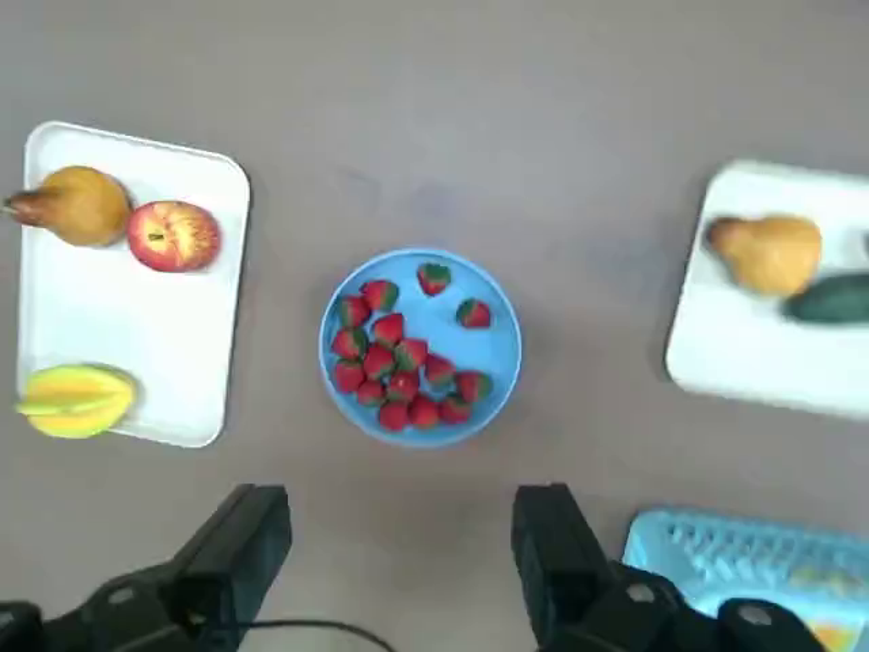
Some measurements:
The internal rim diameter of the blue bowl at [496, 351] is 7 inches.
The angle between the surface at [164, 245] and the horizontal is 4 deg.
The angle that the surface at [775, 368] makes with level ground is 0 deg.
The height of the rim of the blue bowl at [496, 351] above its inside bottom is 1 inch.
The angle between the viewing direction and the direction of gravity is 12 deg.
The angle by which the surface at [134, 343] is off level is 0 deg.
